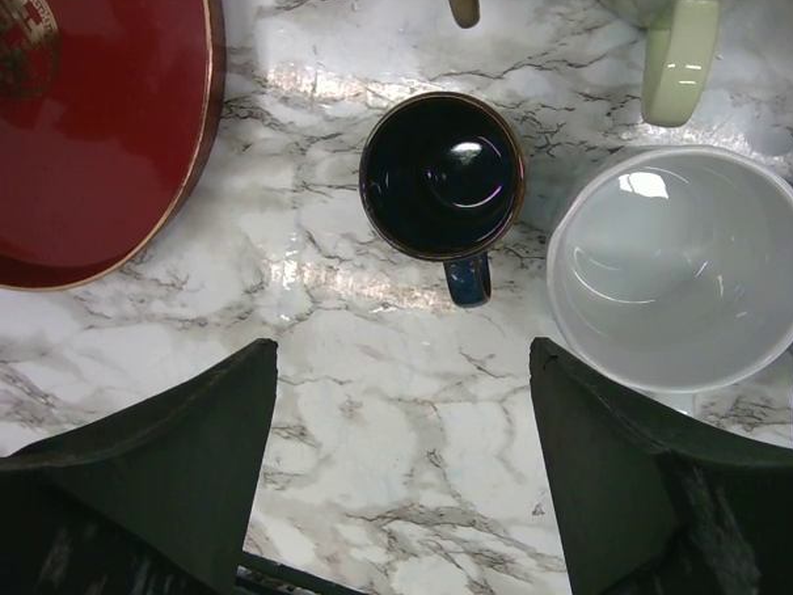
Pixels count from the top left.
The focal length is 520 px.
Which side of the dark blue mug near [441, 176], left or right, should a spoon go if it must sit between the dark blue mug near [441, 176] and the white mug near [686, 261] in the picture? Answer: right
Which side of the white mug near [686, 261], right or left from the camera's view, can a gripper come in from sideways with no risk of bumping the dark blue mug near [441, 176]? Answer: right
